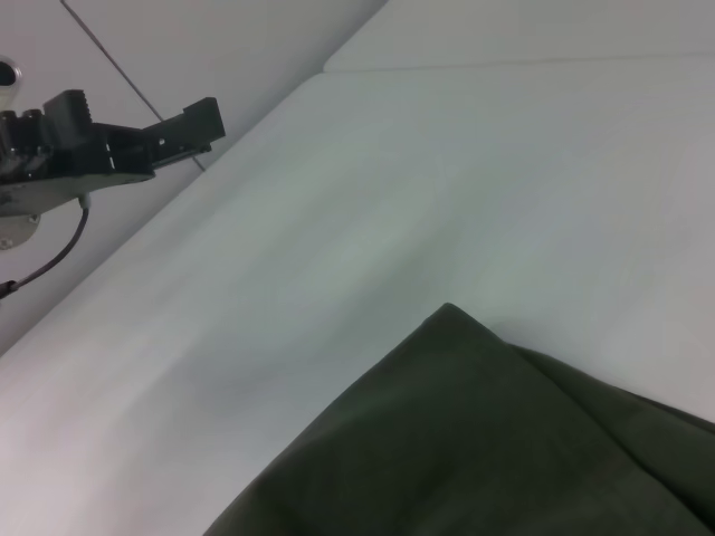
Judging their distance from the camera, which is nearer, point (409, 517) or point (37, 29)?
point (409, 517)

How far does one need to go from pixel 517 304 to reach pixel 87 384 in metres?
0.416

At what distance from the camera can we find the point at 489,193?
47.7 centimetres

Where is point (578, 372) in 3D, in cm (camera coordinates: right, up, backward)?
(10.1, -4.7, -32.0)

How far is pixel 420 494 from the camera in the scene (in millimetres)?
309

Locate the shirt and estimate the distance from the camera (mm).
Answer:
(469, 448), 311 mm

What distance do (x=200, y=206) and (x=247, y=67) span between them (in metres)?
0.221

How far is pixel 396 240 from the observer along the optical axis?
501mm

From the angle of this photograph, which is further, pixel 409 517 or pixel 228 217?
pixel 228 217

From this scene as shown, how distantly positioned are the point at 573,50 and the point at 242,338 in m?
0.354

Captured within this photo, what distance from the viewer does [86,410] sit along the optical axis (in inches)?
22.77

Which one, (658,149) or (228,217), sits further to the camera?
(228,217)

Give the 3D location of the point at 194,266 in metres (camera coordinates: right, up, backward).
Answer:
(-0.168, 0.005, -0.674)

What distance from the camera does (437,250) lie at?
0.461m

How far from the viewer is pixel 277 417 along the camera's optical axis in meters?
0.427

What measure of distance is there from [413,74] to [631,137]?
32.9 centimetres

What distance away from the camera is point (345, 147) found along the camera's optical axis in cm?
67.8

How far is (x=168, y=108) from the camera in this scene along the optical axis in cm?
85.3
